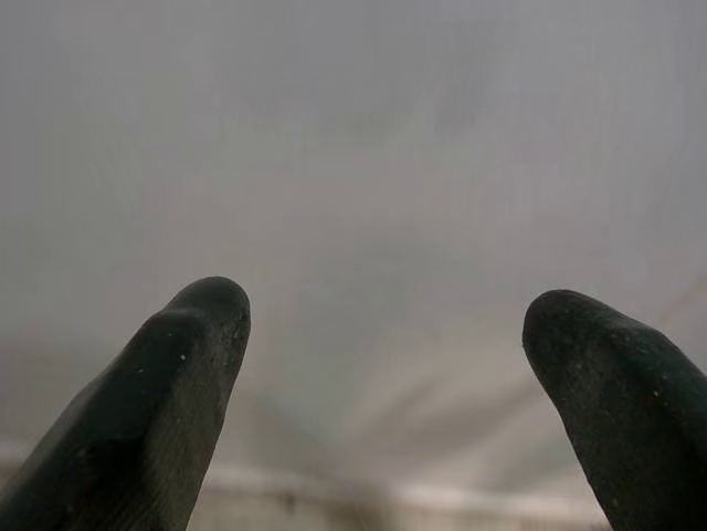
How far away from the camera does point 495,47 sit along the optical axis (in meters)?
0.174

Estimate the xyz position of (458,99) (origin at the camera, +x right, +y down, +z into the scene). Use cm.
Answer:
(4.3, -7.0, 19.2)

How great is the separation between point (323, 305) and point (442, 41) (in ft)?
0.624

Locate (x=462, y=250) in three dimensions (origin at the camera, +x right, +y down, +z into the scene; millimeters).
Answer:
(62, -8, 266)

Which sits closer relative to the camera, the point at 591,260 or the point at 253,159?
the point at 253,159

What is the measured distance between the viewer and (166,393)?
6.1 cm

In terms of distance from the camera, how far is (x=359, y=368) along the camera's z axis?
0.388 metres

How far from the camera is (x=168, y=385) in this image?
0.204ft

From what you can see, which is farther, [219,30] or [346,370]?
[346,370]

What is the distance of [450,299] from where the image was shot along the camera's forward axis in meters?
0.304

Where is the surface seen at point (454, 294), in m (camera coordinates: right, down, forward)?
(0.065, 0.020, 0.299)

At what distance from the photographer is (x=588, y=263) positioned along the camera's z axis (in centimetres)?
27.0

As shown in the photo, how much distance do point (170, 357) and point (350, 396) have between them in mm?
386

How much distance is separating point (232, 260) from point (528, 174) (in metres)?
0.175

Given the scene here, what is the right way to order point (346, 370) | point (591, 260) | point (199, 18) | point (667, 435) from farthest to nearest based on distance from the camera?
point (346, 370) > point (591, 260) > point (199, 18) > point (667, 435)

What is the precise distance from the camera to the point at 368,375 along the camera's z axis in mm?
397

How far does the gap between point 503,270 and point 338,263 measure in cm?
10.2

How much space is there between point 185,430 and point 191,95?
16.5 cm

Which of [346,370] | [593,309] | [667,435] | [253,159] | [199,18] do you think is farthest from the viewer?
[346,370]

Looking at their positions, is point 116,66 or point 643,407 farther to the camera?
point 116,66

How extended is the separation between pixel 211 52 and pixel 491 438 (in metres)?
0.485

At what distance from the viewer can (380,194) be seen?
23.4cm

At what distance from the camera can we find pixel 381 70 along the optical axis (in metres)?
0.182
